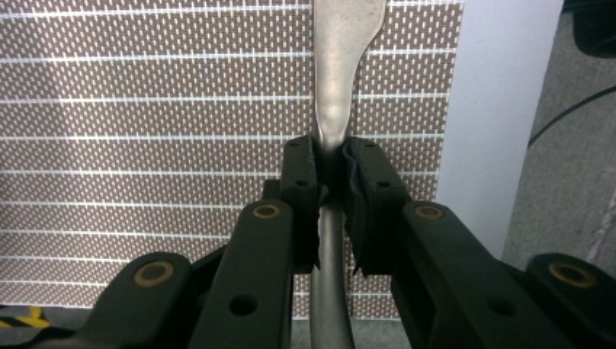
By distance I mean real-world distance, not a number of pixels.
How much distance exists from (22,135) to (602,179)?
3.113 ft

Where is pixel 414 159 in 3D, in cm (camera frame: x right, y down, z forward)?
(3.6, -0.5, 10.7)

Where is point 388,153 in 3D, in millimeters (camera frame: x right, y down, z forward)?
(27, -7, 107)

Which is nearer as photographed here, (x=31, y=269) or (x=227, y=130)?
(x=227, y=130)

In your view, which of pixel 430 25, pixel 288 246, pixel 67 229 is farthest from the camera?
pixel 67 229

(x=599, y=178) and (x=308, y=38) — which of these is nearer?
(x=308, y=38)

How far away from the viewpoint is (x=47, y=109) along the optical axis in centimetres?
10.6

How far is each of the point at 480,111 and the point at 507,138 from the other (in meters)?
0.014

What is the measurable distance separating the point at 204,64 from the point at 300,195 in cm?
5.5

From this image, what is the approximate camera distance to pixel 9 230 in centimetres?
12.6

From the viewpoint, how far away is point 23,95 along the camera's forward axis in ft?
0.344

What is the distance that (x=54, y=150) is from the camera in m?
0.112

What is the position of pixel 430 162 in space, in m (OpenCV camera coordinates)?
(0.042, -0.004, 0.107)

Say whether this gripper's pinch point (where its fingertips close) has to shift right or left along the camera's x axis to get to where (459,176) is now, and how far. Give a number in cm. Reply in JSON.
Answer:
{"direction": "right", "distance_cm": 4.2}

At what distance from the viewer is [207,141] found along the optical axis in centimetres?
10.8

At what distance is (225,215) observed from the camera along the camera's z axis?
0.119 metres

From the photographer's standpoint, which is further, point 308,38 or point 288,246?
point 308,38

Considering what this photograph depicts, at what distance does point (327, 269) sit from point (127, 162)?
0.080m

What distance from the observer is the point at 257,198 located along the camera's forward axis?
116mm

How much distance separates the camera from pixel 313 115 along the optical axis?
0.328 feet

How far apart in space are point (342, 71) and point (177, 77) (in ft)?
0.171

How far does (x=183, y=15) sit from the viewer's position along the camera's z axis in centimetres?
9.3

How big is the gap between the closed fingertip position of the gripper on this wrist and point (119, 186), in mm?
80

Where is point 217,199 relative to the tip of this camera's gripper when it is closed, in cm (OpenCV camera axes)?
(-4.3, 0.7, 0.5)

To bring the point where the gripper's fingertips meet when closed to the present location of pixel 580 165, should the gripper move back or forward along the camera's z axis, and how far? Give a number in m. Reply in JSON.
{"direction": "forward", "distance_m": 0.572}

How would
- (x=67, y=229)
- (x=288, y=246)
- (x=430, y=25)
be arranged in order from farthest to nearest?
(x=67, y=229)
(x=430, y=25)
(x=288, y=246)

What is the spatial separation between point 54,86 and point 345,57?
0.313ft
